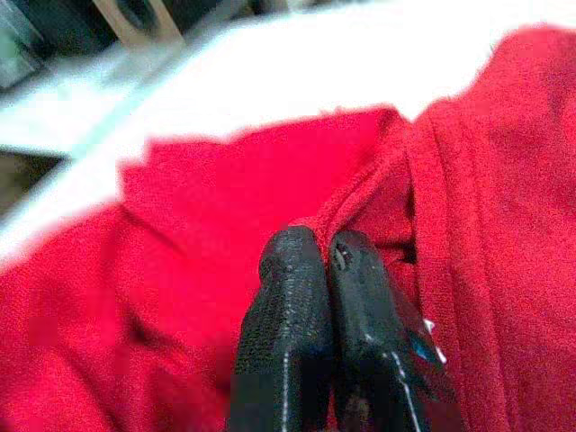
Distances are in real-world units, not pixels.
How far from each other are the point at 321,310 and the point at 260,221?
72 mm

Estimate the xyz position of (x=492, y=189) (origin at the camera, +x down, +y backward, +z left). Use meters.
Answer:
(-0.008, -0.106, -0.058)

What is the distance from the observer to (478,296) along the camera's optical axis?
0.090 m

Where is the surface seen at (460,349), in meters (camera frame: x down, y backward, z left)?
(0.031, -0.086, -0.040)

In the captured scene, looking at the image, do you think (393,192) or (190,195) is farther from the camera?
(190,195)

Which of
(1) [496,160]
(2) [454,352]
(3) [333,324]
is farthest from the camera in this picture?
(1) [496,160]

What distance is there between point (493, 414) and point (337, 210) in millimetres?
58

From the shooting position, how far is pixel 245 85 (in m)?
0.515

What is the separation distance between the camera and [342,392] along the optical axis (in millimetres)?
61

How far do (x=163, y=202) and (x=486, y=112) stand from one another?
0.115m

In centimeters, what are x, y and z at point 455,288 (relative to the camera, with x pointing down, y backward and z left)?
(1.8, -9.3, -4.2)

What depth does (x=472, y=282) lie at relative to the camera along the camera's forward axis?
3.60 inches

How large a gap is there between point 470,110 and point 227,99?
43.7cm

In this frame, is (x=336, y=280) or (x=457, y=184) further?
(x=457, y=184)

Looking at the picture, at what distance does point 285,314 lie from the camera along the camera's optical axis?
0.061 metres

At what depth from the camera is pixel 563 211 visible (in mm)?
102

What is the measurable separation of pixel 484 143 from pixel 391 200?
1.35 inches

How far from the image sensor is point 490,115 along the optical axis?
4.51 inches

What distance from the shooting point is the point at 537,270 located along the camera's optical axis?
0.092m

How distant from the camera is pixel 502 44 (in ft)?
0.419

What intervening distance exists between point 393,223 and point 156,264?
8.1 centimetres

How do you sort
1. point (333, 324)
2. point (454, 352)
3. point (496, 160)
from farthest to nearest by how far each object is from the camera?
point (496, 160)
point (454, 352)
point (333, 324)
